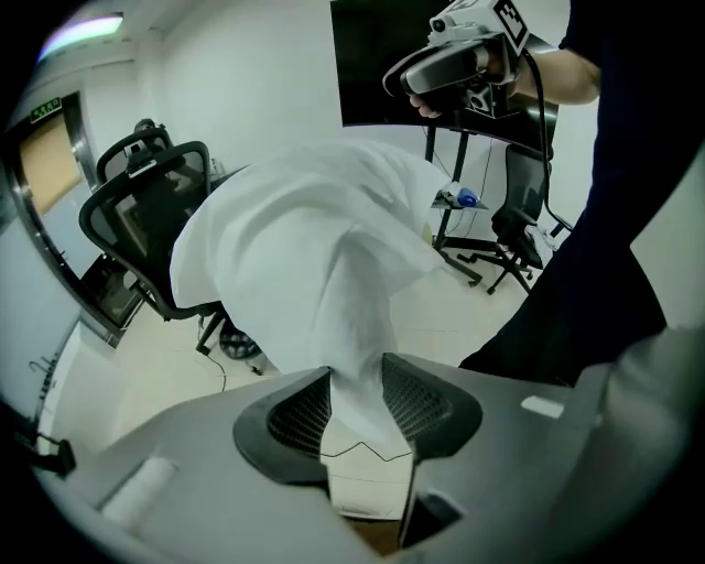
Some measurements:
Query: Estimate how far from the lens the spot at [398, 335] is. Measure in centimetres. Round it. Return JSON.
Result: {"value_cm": 94}
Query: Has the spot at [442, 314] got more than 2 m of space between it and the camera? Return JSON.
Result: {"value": false}
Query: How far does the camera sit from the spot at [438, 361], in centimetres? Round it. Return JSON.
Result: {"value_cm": 82}
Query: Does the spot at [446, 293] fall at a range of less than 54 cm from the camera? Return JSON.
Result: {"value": false}
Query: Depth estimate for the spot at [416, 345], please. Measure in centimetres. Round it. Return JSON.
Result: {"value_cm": 89}
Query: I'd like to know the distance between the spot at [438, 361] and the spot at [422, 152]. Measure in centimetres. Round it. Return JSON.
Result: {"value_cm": 140}
